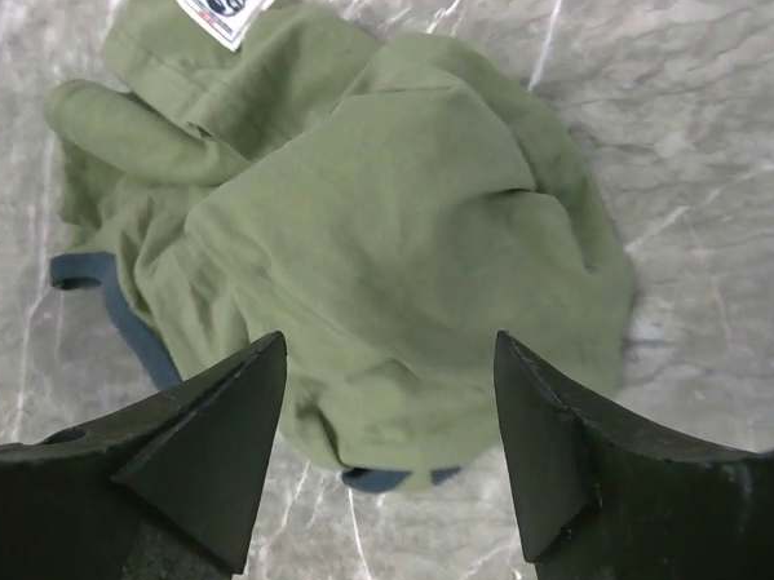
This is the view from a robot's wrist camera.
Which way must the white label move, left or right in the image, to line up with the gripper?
right

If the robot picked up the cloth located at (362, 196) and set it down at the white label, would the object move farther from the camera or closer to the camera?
farther

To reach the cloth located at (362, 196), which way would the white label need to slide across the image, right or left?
right

